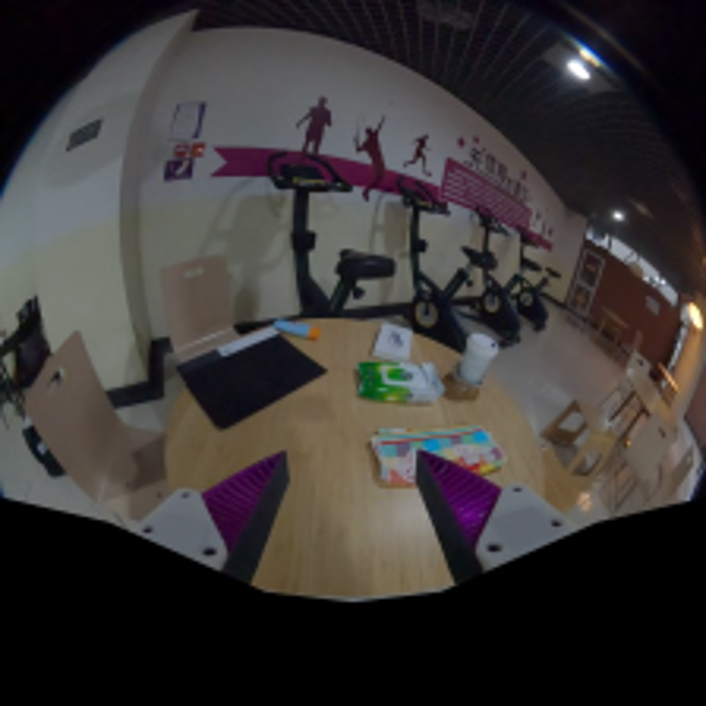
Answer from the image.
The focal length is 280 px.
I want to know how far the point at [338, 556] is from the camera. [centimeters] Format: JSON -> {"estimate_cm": 33.3}
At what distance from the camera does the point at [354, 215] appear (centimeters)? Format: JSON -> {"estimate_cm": 212.9}
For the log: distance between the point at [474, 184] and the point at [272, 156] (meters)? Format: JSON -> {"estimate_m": 2.436}
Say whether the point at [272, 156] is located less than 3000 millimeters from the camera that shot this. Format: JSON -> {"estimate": true}
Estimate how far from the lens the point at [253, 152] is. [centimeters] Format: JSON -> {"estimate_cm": 139.9}
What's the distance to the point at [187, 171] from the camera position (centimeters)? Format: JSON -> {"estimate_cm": 122.2}
